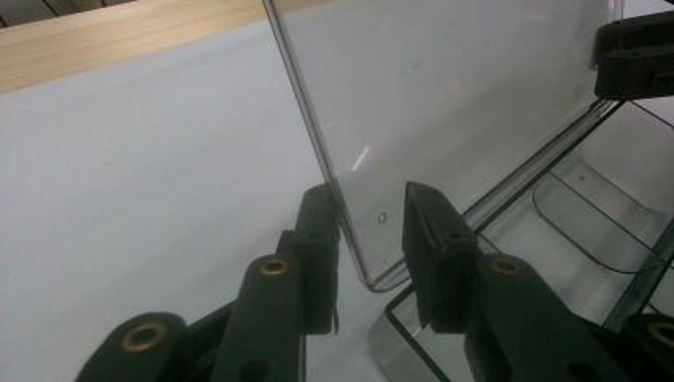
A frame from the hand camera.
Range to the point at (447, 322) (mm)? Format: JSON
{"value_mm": 73}

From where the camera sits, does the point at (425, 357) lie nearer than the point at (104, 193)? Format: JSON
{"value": true}

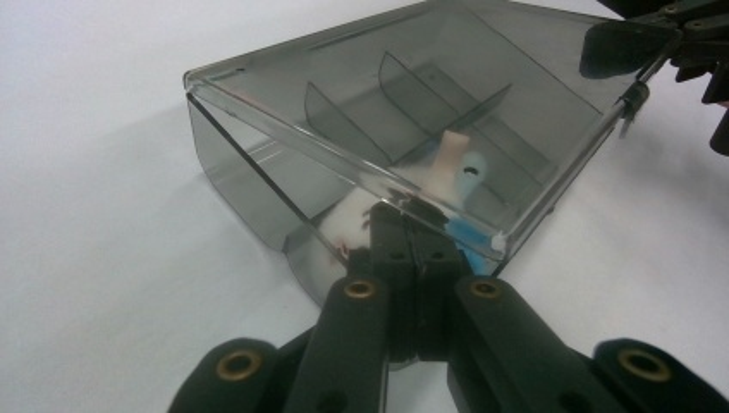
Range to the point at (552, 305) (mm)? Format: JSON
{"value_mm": 185}

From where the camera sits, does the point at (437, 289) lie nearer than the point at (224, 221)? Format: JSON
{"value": true}

